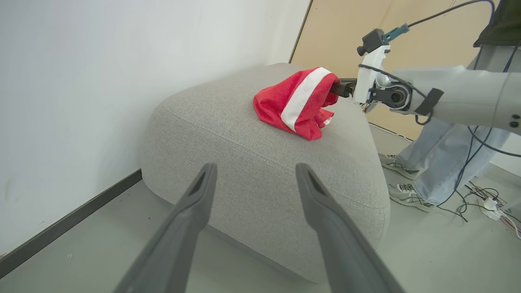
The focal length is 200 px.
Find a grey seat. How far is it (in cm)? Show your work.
Pixel: (261, 179)
Edges: (168, 97), (387, 224)
Size in the image = √((387 - 168)² + (224 - 97)²) = 253 px
Actual size ≈ 50.9 cm
Distance = focal length · actual size / size in the image = 200 · 50.9 / 253 = 40.2 cm
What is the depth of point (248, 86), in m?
0.55
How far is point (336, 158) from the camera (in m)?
0.39
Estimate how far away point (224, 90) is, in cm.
50.0
